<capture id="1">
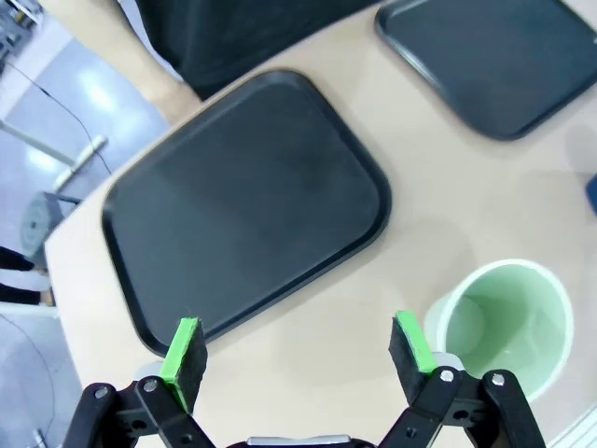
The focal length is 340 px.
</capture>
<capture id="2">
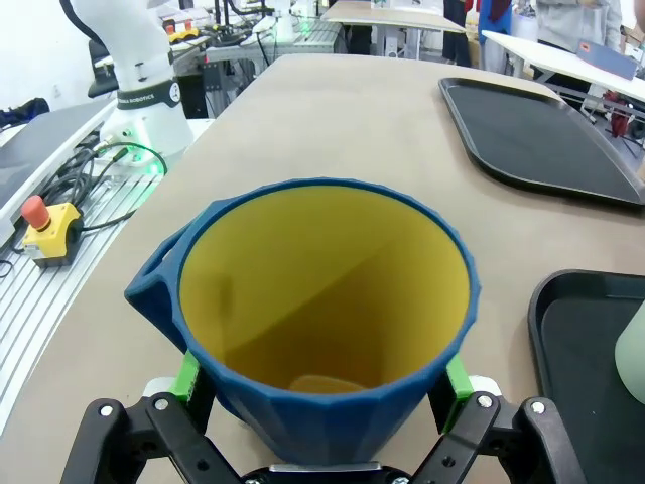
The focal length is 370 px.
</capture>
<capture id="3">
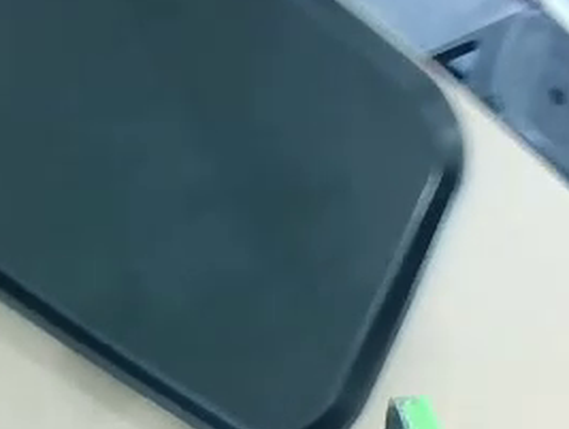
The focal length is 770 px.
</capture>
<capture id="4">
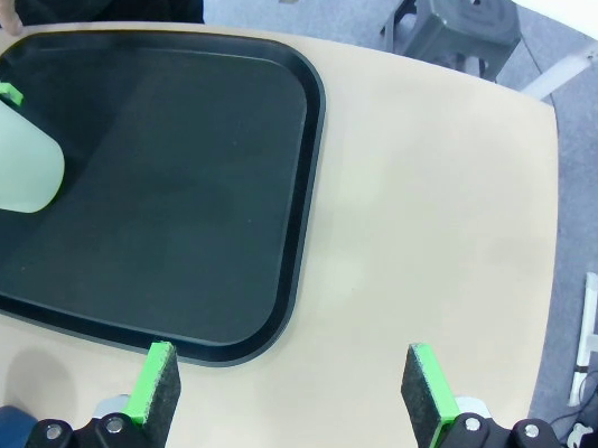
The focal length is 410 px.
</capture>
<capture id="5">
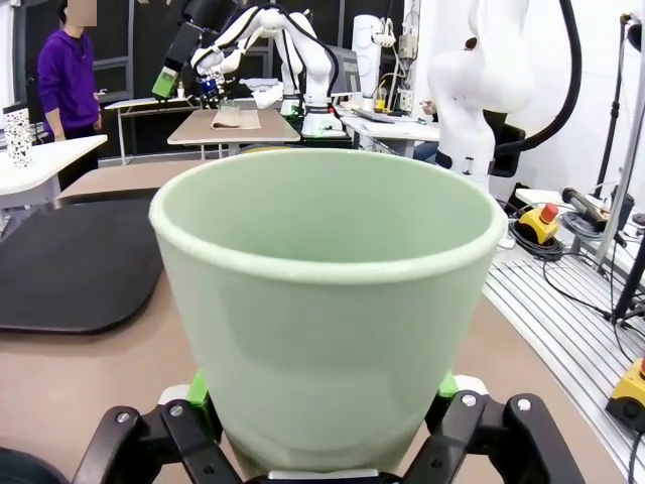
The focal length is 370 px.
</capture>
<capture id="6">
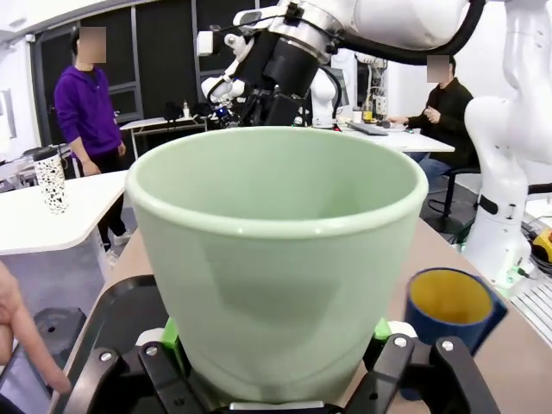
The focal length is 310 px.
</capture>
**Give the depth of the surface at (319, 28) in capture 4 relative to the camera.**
48.6 inches

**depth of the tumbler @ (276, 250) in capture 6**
2.2 inches

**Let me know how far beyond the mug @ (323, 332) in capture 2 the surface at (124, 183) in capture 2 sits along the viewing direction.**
17.5 inches

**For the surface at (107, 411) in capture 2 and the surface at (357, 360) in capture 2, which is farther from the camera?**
the surface at (357, 360) in capture 2

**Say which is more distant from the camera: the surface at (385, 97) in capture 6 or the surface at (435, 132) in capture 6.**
the surface at (385, 97) in capture 6

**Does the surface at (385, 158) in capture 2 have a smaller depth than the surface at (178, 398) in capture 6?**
no

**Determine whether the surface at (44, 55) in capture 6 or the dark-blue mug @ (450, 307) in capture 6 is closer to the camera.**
the dark-blue mug @ (450, 307) in capture 6

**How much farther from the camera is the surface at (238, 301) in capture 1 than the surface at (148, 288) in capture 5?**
2.2 inches

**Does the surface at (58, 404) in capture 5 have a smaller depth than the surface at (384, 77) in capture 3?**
yes

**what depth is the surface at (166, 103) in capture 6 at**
155.2 inches

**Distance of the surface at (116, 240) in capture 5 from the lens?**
15.5 inches

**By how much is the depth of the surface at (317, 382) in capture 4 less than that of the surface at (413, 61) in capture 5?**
151.6 inches

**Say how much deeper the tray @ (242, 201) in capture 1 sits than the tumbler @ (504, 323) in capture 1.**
5.4 inches

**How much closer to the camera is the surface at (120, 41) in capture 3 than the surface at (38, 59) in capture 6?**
115.7 inches

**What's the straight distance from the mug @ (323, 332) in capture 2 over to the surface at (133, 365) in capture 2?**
5.0 inches

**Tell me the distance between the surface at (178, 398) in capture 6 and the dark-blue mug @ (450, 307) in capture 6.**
10.6 inches

